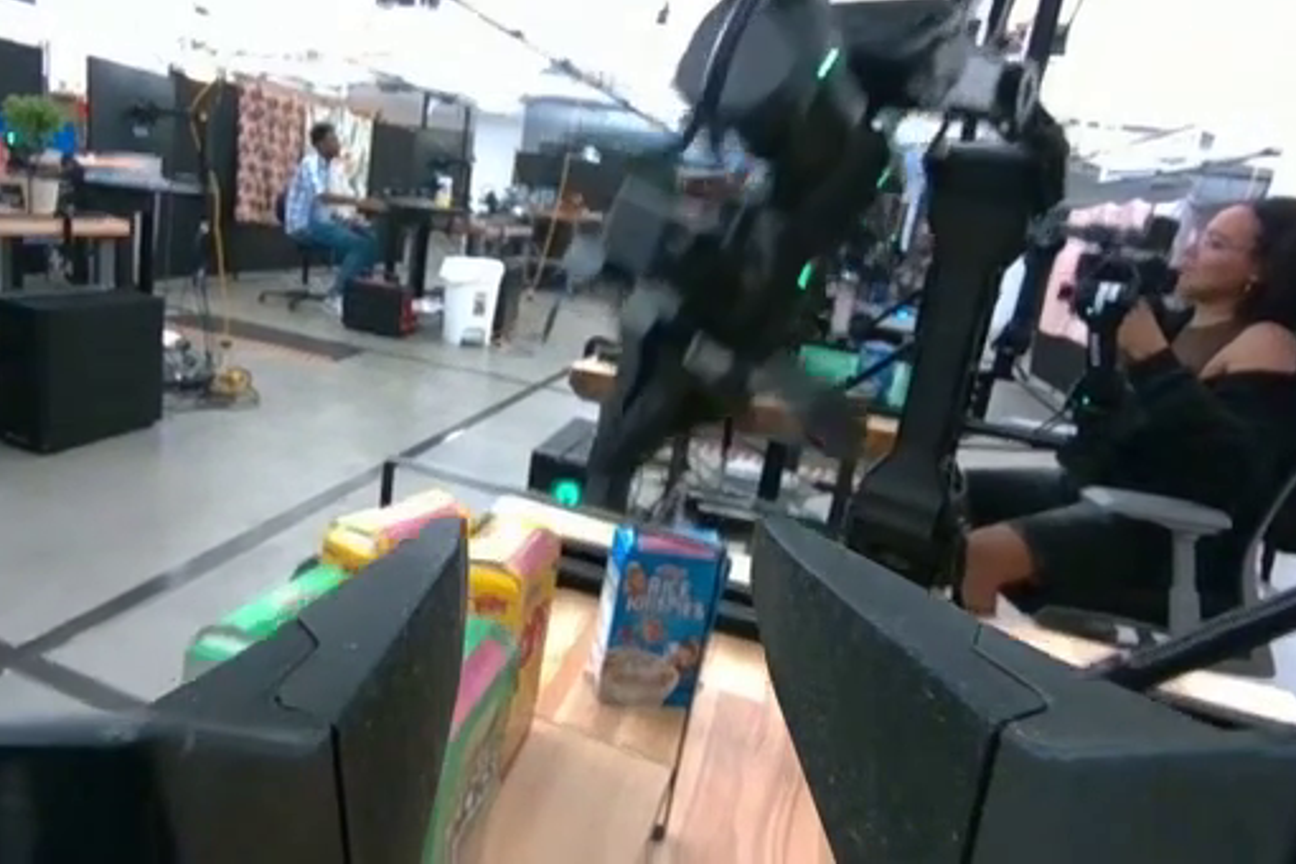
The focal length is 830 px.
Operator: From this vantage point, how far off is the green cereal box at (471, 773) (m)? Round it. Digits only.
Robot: 0.30
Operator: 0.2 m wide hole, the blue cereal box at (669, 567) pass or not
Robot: Yes
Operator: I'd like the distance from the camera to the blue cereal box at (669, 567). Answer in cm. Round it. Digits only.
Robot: 56
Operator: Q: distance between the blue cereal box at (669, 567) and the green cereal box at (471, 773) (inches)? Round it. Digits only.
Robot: 11
